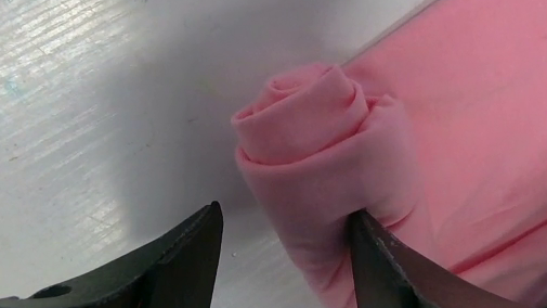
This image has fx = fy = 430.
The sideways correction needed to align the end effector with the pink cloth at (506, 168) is 3.7 inches to the right.
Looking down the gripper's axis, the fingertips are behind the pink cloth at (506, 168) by 1.4 inches.
